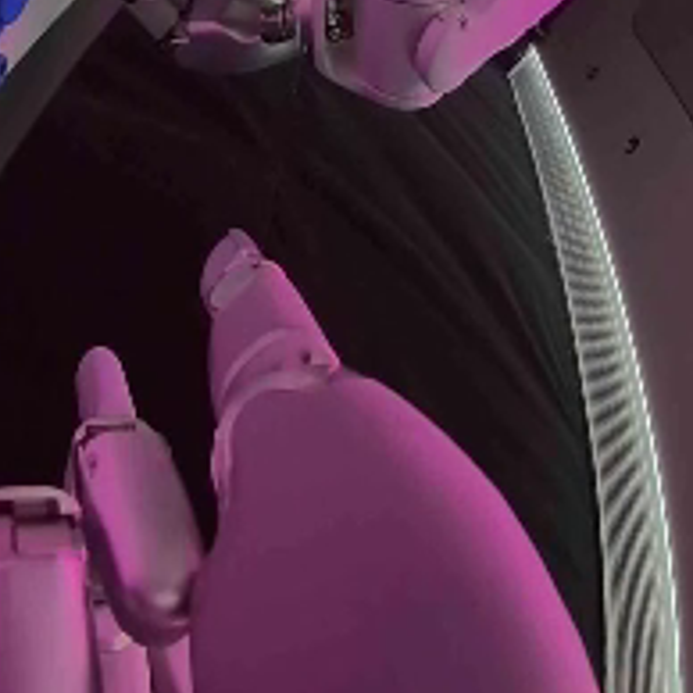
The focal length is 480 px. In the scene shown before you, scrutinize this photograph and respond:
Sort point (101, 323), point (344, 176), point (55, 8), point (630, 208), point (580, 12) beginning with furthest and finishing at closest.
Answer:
point (580, 12) > point (630, 208) > point (344, 176) > point (101, 323) > point (55, 8)

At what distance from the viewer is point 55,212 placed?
22.95 inches

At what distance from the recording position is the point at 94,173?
657 mm

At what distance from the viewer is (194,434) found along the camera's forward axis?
1.939ft

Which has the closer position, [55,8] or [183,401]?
[55,8]

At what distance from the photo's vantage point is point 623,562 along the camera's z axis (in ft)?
4.048

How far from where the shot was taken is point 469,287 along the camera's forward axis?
1310 millimetres

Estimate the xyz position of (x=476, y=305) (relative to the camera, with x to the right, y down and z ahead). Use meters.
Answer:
(0.349, -0.093, 1.297)

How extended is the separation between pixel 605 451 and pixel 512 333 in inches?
18.49

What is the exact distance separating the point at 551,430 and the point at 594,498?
0.866ft

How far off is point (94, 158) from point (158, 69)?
27.8cm

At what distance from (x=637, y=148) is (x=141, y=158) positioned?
213.9 centimetres

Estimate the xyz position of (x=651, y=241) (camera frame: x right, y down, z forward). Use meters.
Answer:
(1.190, -0.359, 1.731)

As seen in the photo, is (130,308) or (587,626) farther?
(587,626)

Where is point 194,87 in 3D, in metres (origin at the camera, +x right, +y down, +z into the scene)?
(-0.283, -0.427, 0.902)

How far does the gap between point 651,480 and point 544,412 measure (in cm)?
39.2

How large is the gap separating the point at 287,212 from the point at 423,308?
0.362m

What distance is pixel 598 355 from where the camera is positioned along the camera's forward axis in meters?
1.685

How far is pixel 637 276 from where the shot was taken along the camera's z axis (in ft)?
5.621

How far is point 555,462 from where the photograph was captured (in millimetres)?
1282

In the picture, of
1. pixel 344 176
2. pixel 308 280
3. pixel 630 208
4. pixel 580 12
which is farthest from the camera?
pixel 580 12

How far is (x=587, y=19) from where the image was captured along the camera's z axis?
2770mm

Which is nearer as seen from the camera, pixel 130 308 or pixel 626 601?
pixel 130 308
